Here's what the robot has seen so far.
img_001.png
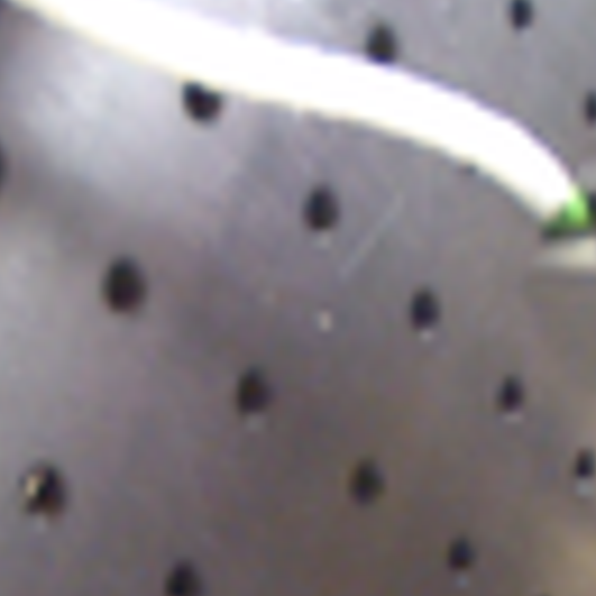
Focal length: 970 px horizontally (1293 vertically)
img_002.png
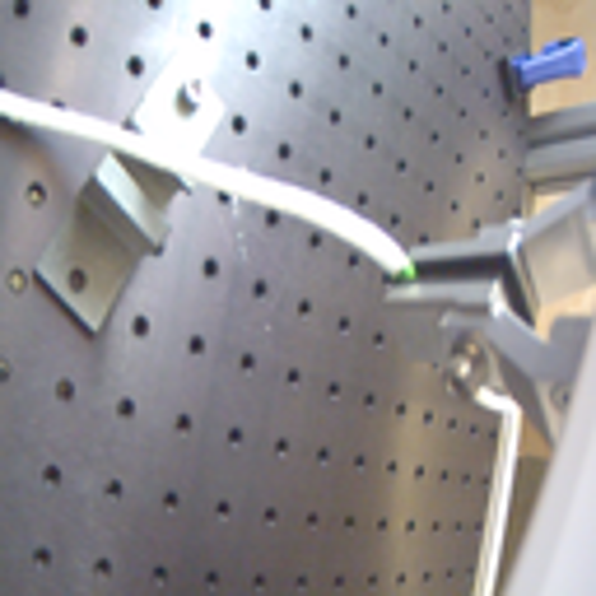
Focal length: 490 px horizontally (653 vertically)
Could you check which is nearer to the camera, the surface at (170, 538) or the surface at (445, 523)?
The surface at (170, 538).
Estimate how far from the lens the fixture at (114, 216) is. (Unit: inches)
6.3 in.
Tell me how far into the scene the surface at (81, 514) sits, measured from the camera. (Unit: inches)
6.7 in.
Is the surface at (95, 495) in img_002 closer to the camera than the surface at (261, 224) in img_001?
No.
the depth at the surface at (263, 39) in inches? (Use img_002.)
8.4 in.
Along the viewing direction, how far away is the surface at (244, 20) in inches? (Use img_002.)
8.2 in.
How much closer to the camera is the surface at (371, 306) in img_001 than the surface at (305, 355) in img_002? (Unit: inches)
2.7 in.
